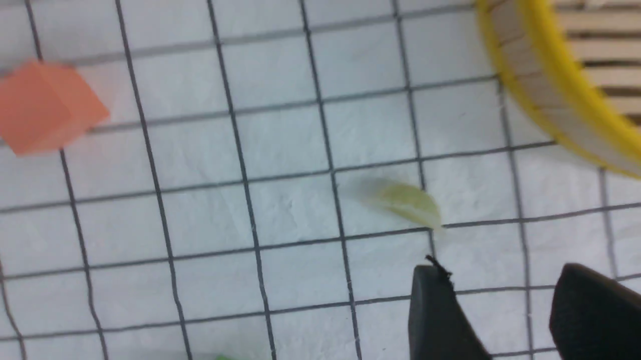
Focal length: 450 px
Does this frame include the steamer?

Yes.

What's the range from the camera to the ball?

There isn't a ball in this view.

